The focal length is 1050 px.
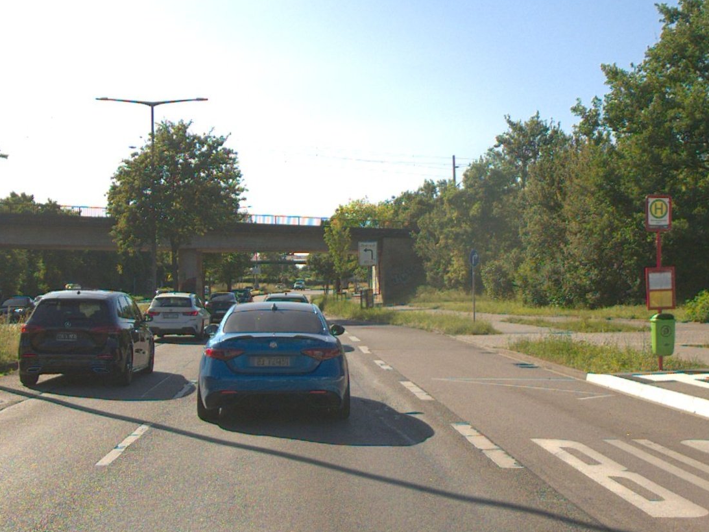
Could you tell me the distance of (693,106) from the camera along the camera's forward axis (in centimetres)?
3957

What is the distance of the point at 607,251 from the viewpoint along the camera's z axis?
45280mm

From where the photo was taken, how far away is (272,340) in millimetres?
11865

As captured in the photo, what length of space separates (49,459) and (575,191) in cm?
3804

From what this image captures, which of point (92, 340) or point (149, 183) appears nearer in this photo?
point (92, 340)

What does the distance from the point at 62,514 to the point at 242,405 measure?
4591 millimetres

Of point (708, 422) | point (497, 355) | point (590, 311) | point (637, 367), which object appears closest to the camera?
point (708, 422)

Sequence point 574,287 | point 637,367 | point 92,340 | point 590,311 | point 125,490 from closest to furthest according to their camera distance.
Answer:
point 125,490, point 92,340, point 637,367, point 590,311, point 574,287

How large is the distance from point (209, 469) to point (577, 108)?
3633 cm

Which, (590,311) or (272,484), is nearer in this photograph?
(272,484)

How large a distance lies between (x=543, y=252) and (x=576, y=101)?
11175 mm

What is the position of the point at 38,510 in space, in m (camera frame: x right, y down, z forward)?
(-2.24, 1.65, 7.35)

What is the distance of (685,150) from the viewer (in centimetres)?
3963

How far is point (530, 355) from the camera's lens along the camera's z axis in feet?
82.7

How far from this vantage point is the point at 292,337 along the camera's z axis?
12073 mm

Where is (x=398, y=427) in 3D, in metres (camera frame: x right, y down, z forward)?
(0.53, 1.86, 12.68)

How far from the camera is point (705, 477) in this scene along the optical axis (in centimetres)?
924

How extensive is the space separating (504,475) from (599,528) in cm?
206

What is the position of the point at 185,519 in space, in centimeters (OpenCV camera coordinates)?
(-120, 171, 735)

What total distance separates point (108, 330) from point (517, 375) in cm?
850

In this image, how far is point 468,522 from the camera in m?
7.27

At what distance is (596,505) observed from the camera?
7922mm
